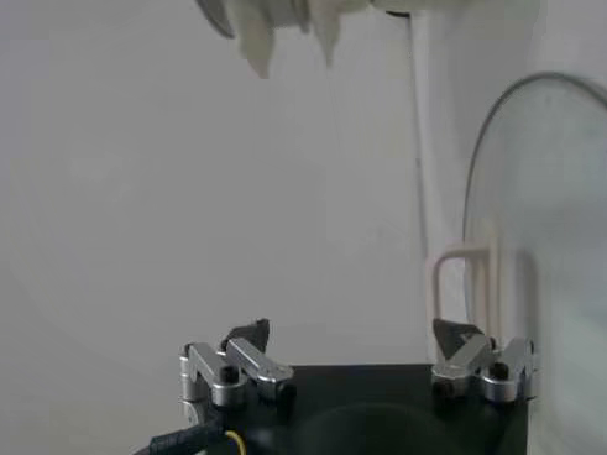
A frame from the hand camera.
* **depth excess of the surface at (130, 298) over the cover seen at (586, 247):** 0.49 metres
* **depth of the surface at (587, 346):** 0.21 metres
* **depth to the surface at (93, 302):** 0.71 metres
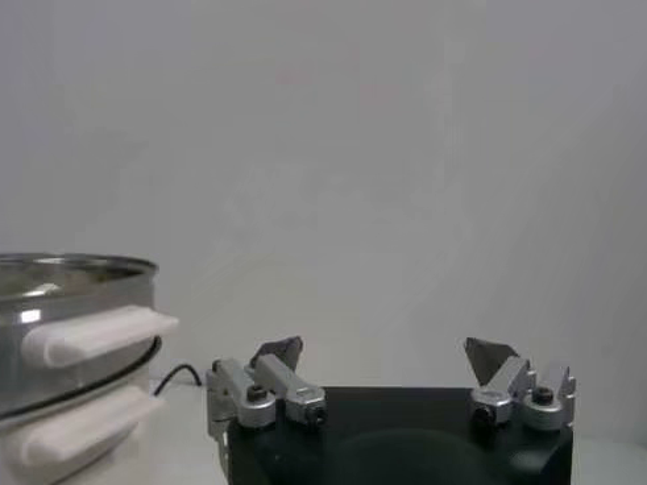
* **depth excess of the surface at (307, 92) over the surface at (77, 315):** 0.31 metres
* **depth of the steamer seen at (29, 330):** 0.27 metres
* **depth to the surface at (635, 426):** 0.50 metres
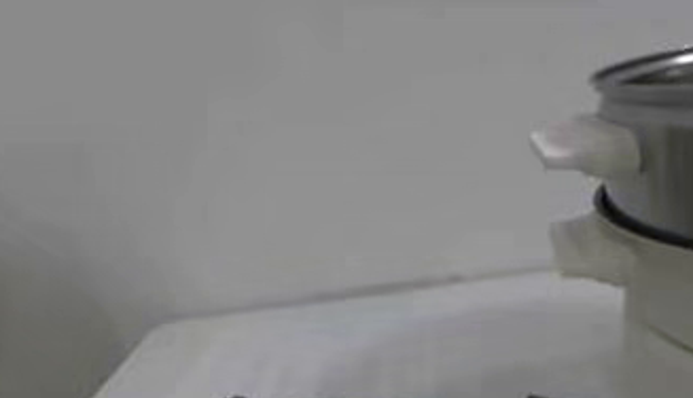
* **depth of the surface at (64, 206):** 0.76 metres
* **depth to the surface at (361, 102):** 0.71 metres
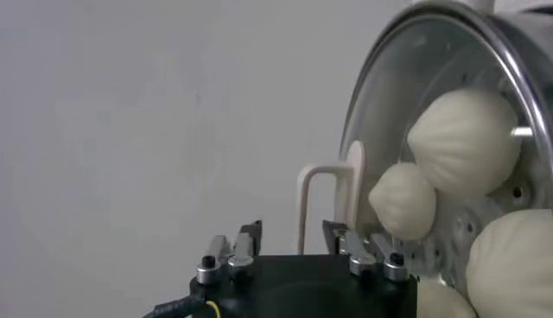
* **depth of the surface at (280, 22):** 0.53 metres
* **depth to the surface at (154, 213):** 0.55 metres
